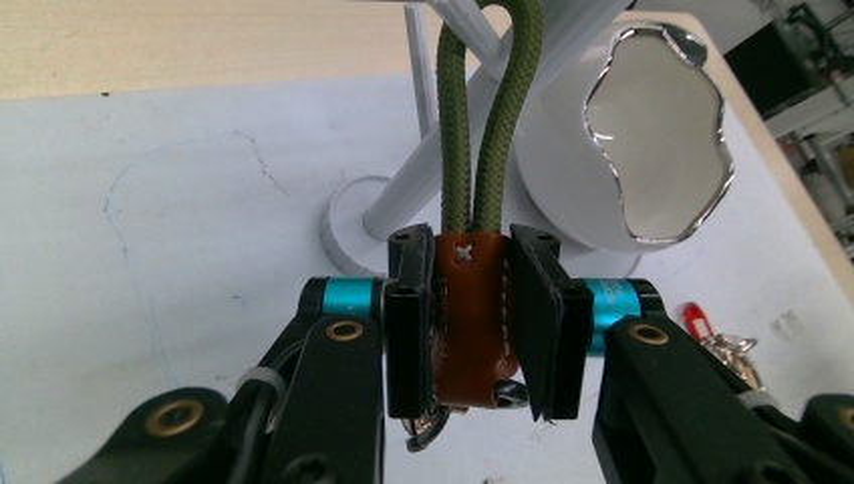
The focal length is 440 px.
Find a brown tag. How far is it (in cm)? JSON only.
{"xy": [476, 361], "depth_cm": 9.4}
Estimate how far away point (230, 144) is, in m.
0.228
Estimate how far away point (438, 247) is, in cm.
10.0
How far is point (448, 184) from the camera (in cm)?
10.6
